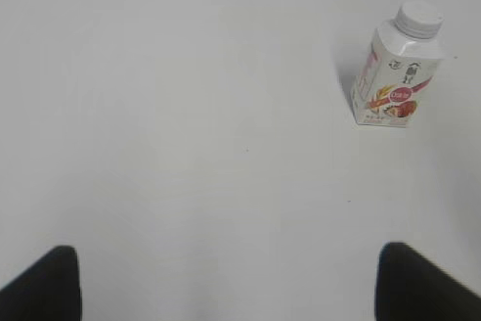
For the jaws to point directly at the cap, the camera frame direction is up.
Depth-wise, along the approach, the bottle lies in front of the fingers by 34 cm.
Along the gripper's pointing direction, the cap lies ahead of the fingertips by 34 cm.
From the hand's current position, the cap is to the right.
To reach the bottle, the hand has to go right.
